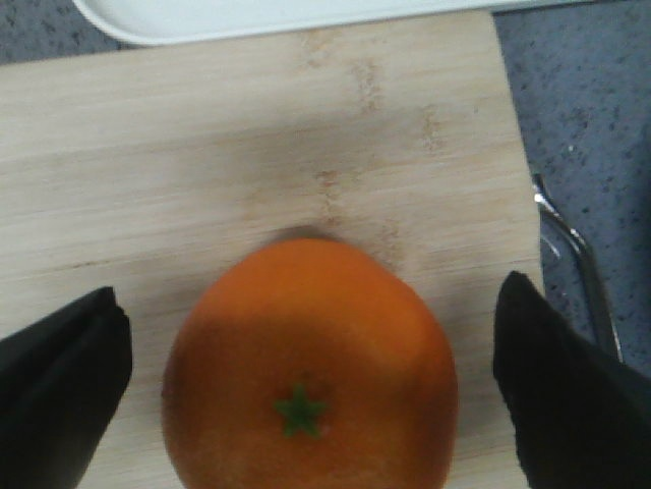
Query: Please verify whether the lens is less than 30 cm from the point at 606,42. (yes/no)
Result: yes
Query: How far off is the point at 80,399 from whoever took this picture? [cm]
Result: about 8.1 cm
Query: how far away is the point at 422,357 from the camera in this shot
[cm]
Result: about 11.4 cm
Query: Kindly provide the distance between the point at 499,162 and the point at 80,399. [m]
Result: about 0.147 m
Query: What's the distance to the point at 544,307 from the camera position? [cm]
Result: about 8.8 cm
